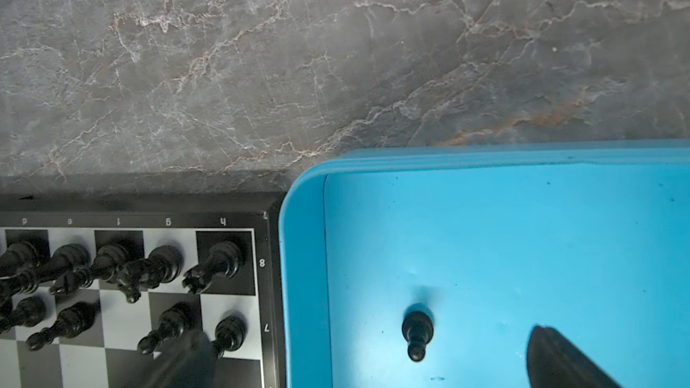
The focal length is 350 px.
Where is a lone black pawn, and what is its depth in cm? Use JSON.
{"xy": [417, 330], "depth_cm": 16.8}
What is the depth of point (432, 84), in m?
0.172
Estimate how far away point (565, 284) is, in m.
0.164
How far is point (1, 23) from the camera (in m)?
0.217
